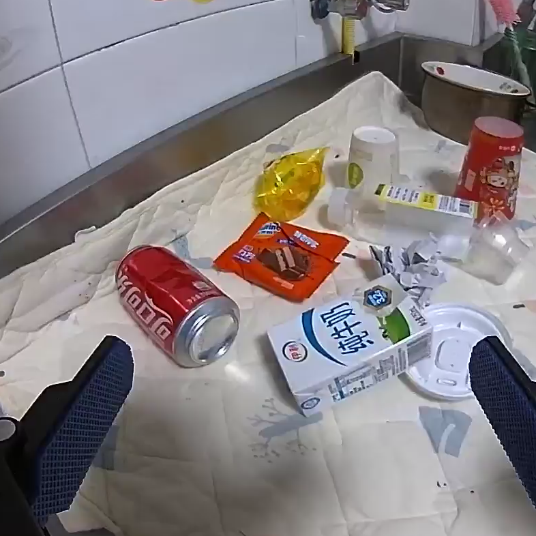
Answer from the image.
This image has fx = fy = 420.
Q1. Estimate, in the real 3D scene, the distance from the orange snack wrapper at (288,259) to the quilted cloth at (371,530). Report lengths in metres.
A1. The distance is about 0.250 metres.

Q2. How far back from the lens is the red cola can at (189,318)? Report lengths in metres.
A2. Roughly 0.291 metres.

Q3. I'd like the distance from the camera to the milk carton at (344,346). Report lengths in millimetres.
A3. Roughly 284 millimetres from the viewpoint.

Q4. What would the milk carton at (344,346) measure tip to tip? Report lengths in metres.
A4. It measures roughly 0.107 metres.

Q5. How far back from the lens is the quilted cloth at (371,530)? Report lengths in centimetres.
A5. 21.6 centimetres from the camera.

